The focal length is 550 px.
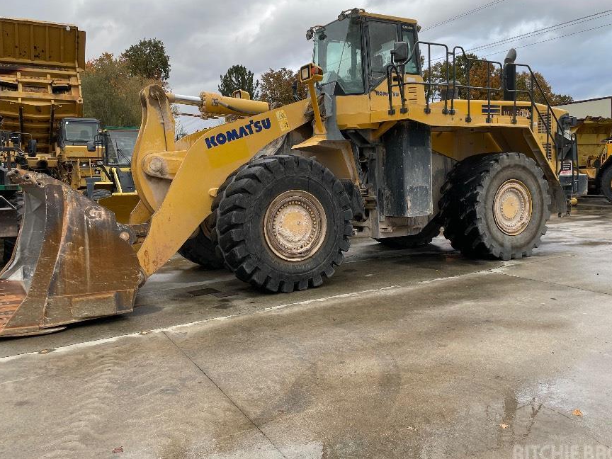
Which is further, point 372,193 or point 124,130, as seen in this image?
point 124,130

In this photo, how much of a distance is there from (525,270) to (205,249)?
4151 mm

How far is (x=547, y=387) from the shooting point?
331cm

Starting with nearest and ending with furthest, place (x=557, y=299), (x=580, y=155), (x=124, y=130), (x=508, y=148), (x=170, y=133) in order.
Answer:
(x=557, y=299) < (x=170, y=133) < (x=508, y=148) < (x=124, y=130) < (x=580, y=155)

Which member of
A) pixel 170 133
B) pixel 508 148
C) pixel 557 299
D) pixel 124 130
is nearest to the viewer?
pixel 557 299

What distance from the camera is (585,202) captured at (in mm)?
18962

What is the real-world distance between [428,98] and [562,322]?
327cm

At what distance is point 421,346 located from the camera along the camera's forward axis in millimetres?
4141

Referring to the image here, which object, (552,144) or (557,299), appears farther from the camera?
(552,144)

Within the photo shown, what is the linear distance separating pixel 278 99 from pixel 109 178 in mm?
22785

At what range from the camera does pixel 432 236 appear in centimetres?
891

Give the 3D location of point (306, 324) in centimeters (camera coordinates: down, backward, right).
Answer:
(82, -481, 0)

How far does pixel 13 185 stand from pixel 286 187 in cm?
576

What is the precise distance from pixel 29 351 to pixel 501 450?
3.46 m

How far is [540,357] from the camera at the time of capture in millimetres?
3825

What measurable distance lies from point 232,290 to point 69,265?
199cm

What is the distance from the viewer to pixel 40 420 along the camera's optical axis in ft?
10.3

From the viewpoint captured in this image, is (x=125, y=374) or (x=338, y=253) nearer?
(x=125, y=374)

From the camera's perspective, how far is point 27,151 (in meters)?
13.2

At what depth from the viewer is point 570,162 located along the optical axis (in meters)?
8.55

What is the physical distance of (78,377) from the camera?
3.75 meters

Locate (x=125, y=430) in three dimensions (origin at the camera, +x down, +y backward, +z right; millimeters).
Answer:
(1070, -2989, -960)

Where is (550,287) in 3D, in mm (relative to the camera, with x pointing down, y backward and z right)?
(624, -5914, 2648)
